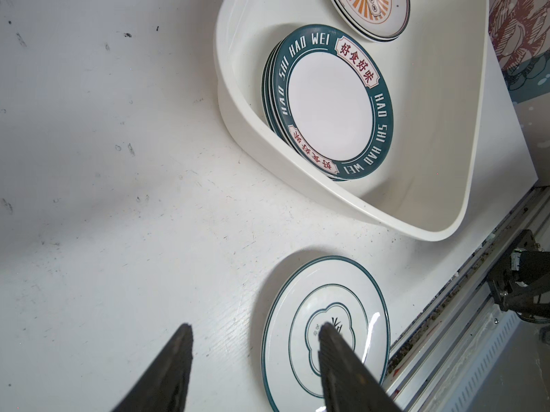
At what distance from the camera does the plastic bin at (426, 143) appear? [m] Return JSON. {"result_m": 0.361}
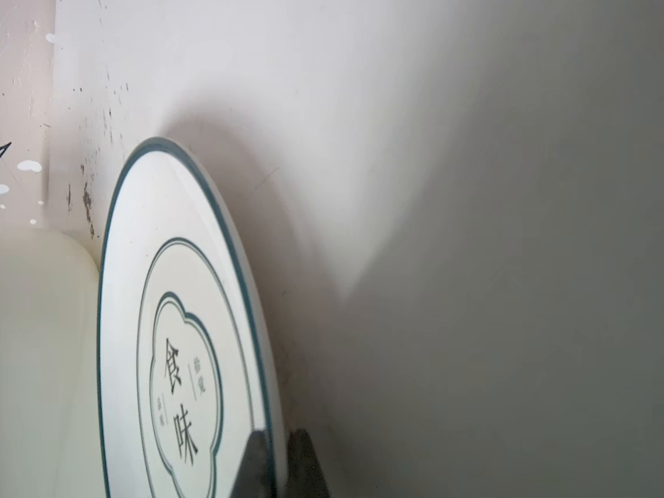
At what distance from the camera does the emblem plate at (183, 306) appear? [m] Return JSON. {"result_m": 0.147}
